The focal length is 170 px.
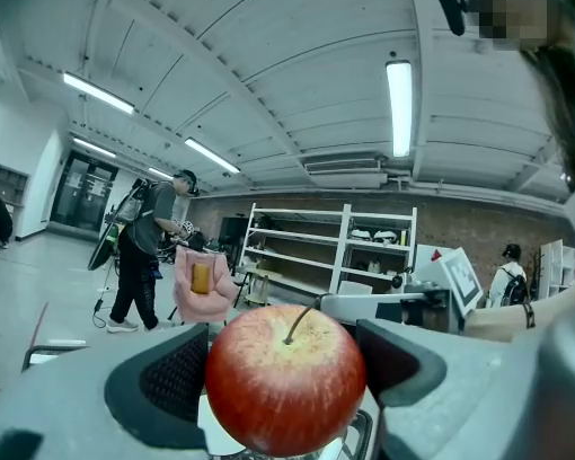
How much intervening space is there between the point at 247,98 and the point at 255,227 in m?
2.445

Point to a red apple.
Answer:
(285, 380)

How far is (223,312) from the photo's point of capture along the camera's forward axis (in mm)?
1568

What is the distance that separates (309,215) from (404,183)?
182.6cm

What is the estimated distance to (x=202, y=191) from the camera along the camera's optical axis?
6.317 m

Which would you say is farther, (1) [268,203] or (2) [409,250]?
(1) [268,203]

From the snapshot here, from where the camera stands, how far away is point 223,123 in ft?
8.429

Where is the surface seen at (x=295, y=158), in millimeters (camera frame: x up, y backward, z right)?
(1290, -2962, 153)

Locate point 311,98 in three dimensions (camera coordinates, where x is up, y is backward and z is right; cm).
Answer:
(165.8, -186.4, 30.8)

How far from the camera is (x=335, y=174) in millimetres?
2970

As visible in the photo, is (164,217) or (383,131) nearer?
(164,217)

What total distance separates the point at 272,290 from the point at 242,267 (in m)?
0.996

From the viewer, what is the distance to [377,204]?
10.082ft

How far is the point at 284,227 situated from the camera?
400.7cm

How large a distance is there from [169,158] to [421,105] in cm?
554.4

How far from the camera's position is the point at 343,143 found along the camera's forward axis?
2.588 meters

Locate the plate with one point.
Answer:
[220, 435]

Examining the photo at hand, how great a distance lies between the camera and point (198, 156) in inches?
152.31

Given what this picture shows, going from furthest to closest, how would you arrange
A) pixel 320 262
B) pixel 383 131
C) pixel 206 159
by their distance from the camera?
pixel 206 159 → pixel 320 262 → pixel 383 131
